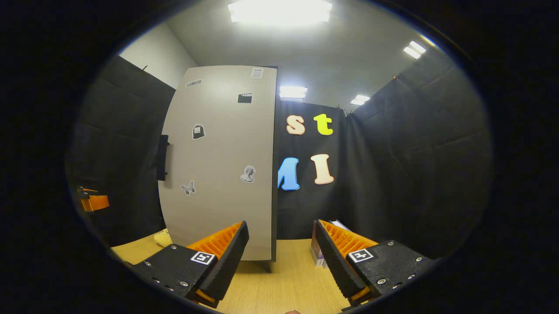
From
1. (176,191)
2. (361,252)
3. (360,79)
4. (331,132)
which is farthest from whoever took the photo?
(360,79)

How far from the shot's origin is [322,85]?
234.2 centimetres

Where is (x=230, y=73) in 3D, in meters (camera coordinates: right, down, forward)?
(-0.176, -0.346, 0.383)

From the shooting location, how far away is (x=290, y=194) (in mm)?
1039

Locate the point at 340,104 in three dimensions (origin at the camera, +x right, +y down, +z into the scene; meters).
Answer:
(1.449, -1.527, 2.880)

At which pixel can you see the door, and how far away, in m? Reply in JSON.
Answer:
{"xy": [222, 165], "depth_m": 0.352}

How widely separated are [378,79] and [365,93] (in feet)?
1.959

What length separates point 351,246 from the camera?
0.084 meters

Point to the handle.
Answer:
(162, 151)

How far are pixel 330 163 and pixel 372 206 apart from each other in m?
0.531

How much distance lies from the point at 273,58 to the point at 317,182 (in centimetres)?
234.7

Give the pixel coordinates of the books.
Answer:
(315, 248)

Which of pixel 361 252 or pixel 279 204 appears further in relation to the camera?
pixel 279 204

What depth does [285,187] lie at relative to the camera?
105.5 centimetres

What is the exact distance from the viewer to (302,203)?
3.334ft

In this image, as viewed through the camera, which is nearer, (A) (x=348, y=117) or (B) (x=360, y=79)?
(A) (x=348, y=117)

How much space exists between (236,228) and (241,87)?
446 mm

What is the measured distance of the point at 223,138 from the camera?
1.182 ft

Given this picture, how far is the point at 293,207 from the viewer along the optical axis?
1.006 metres

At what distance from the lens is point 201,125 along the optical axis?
342 millimetres
